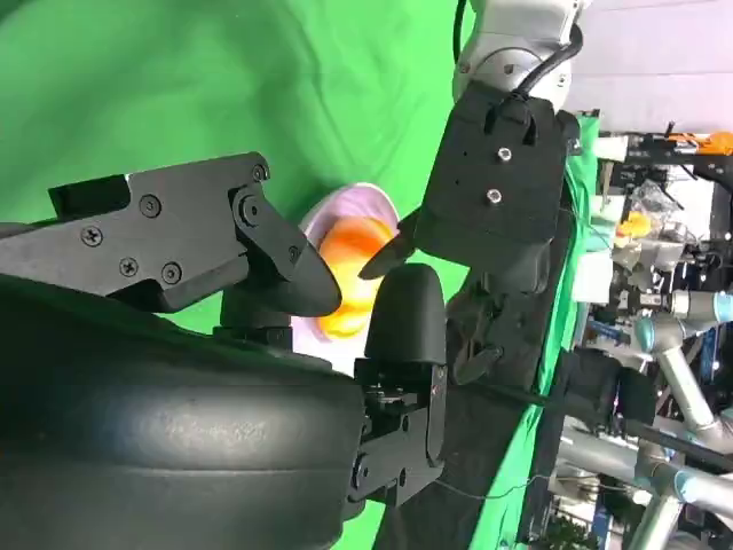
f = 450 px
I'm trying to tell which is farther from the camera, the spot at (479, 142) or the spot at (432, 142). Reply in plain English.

Looks like the spot at (432, 142).

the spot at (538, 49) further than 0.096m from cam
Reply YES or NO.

YES

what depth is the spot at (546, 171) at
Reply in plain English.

Somewhere near 0.190m.

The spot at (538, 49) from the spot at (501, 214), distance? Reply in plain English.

The distance is about 0.102m.

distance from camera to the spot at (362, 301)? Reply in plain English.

About 0.322m from the camera.

